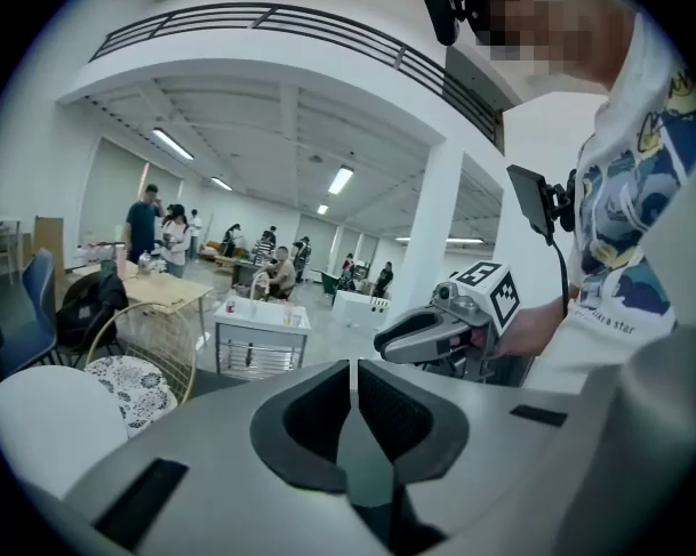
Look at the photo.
- How far back from the lens is pixel column 238, row 357?
[A] 167 cm
[B] 838 cm
[C] 490 cm
[D] 286 cm
- A
- How far back from the lens is pixel column 502, row 235?
[A] 77 cm
[B] 148 cm
[C] 282 cm
[D] 540 cm
- B
- How far back from the lens is pixel column 272, row 206?
[A] 2313 cm
[B] 814 cm
[C] 1372 cm
[D] 483 cm
- D
